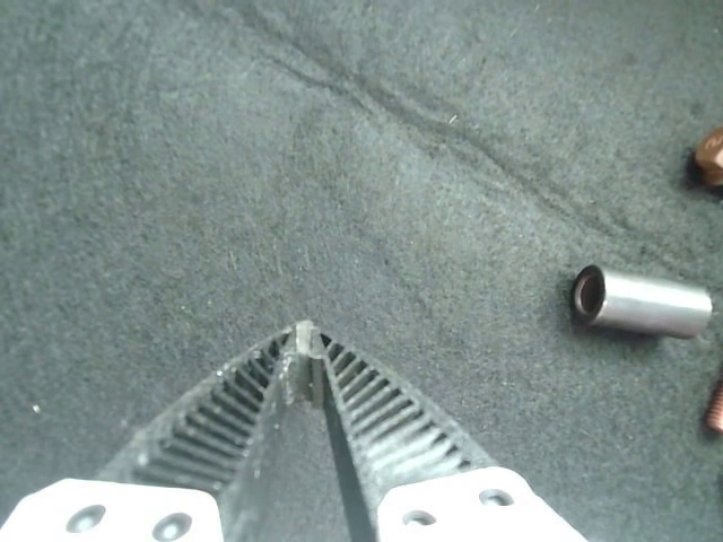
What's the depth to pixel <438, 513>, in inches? Around 3 inches
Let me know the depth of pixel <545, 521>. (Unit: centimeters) Around 7 centimeters
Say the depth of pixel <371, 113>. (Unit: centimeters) Around 16 centimeters
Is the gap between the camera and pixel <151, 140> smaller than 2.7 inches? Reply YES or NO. NO
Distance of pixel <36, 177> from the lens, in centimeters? Around 14 centimeters
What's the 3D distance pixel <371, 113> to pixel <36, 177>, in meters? Around 0.10 meters
